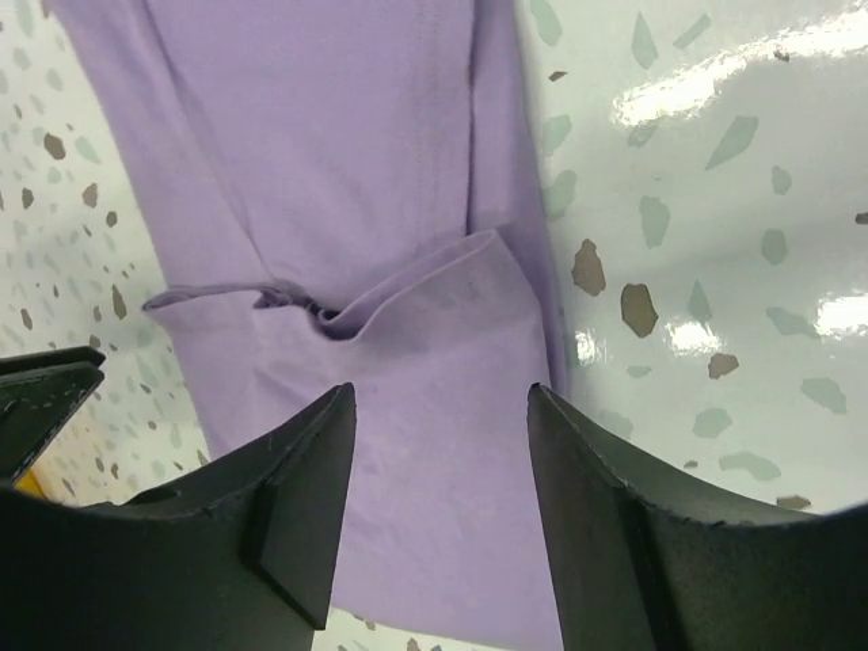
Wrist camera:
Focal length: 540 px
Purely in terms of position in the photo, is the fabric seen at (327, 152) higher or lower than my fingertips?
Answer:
higher
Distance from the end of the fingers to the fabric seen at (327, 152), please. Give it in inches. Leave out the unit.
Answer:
5.4
